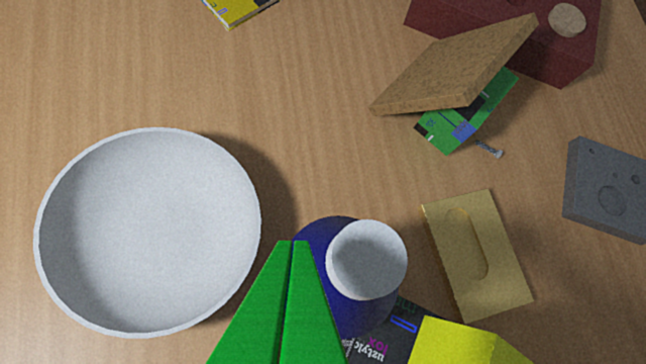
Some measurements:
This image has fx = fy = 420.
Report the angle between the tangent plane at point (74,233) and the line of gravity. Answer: 43°
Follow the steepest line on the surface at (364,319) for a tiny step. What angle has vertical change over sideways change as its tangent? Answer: 63°
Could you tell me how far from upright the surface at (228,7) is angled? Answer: 90°
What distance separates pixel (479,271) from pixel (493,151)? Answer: 11.4 cm
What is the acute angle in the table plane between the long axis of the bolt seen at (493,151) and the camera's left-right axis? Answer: 27°
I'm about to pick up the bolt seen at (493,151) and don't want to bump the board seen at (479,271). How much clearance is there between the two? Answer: 3.6 cm
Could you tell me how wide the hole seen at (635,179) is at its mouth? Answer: 0.9 cm
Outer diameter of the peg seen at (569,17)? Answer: 3.4 cm
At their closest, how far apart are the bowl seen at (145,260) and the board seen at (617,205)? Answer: 27.5 cm
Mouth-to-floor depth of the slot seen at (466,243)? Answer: 0.4 cm
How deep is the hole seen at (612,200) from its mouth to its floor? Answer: 0.5 cm
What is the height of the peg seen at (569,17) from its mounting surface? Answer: 0.7 cm
